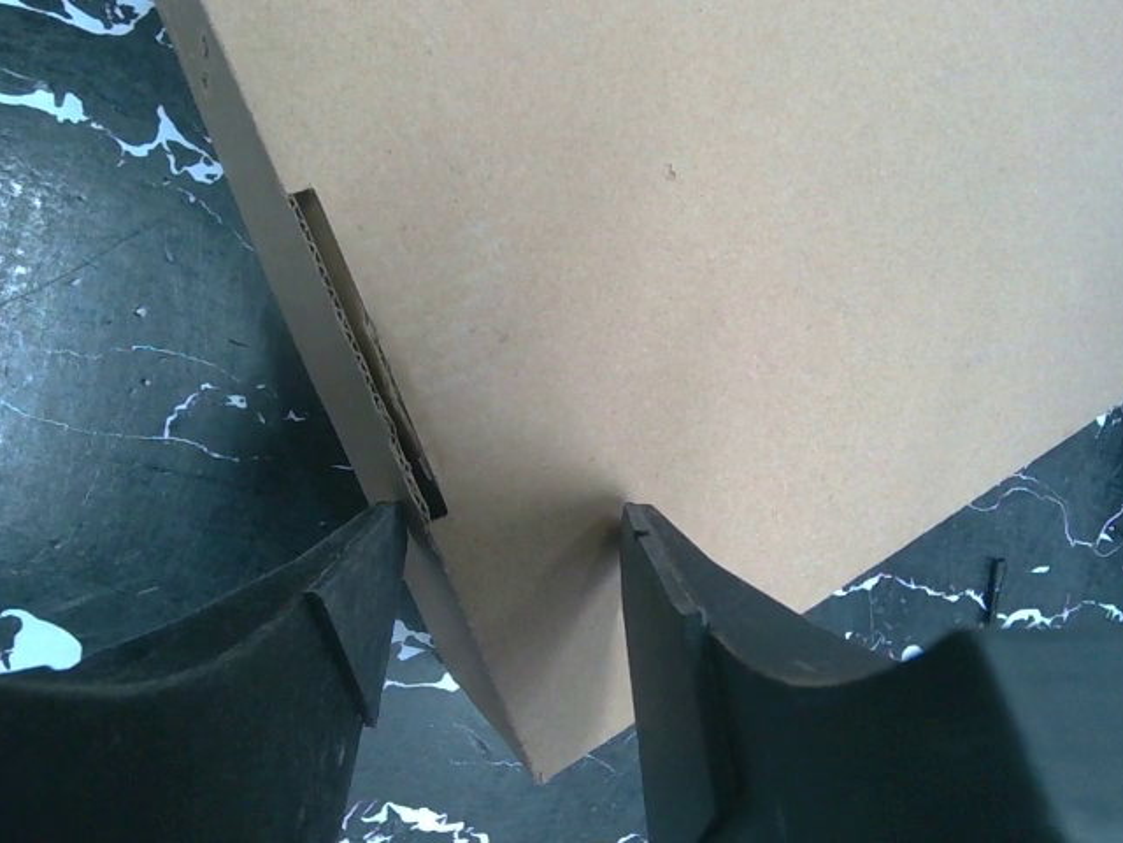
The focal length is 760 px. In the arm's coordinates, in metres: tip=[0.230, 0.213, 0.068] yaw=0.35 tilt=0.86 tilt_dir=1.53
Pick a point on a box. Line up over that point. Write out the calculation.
Box: at (739, 262)
Where the gripper would land: (507, 519)
Error right in the picture ≈ 0.046 m
Error up in the picture ≈ 0.051 m
Picture right, in the arm's axes = (cos(yaw), sin(yaw)) = (cos(0.35), sin(0.35)) = (0.939, 0.343)
Picture up, in the arm's axes = (-sin(yaw), cos(yaw)) = (-0.343, 0.939)
Move = error right × picture right + error up × picture up = 0.046 × (0.939, 0.343) + 0.051 × (-0.343, 0.939) = (0.026, 0.064) m
New position = tip + move = (0.230, 0.213) + (0.026, 0.064) = (0.256, 0.277) m
Length of the move = √(0.026² + 0.064²) = 0.069 m
Lined up already (within 0.02 m)? 0.069 ≥ 0.02, so no
